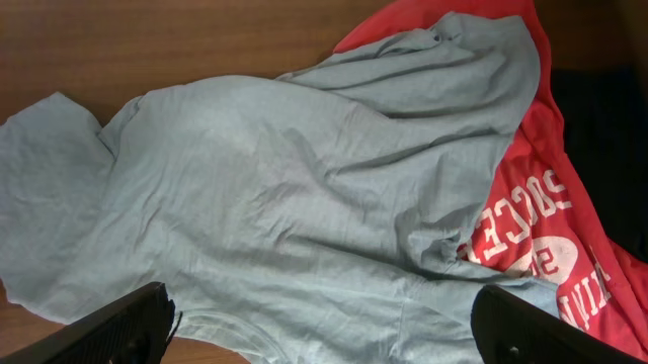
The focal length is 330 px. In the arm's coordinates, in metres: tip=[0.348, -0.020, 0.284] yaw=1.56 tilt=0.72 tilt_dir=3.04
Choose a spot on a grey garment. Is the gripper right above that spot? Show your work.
Grey garment: at (281, 195)
Spot straight below the gripper: (301, 285)
Gap right in the picture ≈ -0.027 m
Gap up in the picture ≈ 0.104 m
Picture right, in the arm's axes = (cos(yaw), sin(yaw)) = (cos(1.56), sin(1.56)) = (0.011, 1.000)
Picture up, in the arm's axes = (-sin(yaw), cos(yaw)) = (-1.000, 0.011)
Move = gap right × picture right + gap up × picture up = -0.027 × (0.011, 1.000) + 0.104 × (-1.000, 0.011) = (-0.104, -0.026) m
New position = tip + move = (0.348, -0.020) + (-0.104, -0.026) = (0.244, -0.046) m
Distance to move = √((-0.104)² + (-0.026)²) = 0.107 m
Lined up (within 0.02 m)? 0.107 ≥ 0.02, so no
